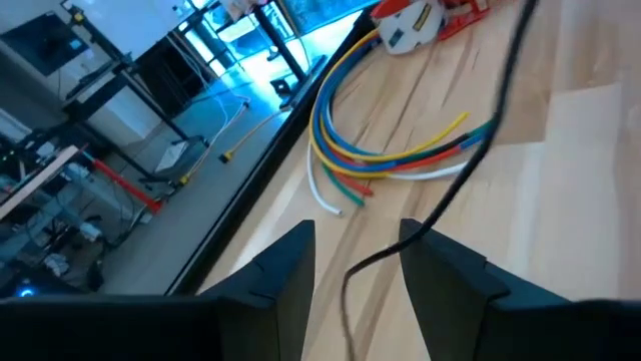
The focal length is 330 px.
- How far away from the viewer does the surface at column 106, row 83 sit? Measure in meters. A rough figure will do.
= 2.8
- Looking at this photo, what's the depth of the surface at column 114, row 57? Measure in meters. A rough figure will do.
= 2.8
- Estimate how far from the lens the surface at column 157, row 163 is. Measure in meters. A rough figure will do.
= 3.3
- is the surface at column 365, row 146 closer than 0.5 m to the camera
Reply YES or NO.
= YES.
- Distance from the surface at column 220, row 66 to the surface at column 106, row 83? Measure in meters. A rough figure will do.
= 2.1
